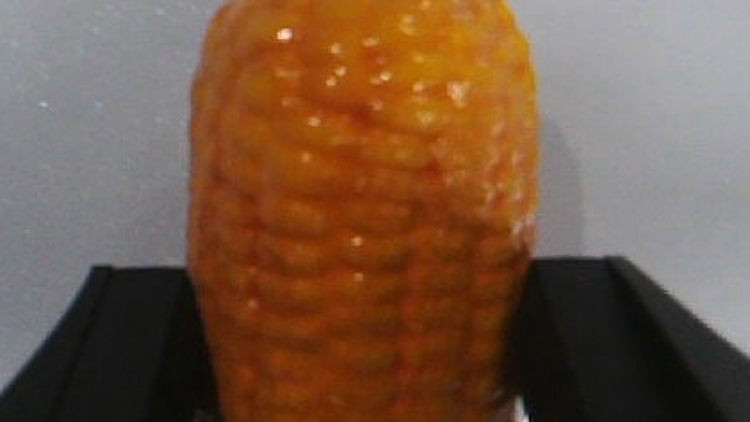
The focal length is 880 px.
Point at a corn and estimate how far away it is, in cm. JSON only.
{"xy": [364, 193], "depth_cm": 9.8}
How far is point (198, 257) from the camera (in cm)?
10.8
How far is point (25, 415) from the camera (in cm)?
8.4
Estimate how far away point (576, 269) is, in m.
0.109
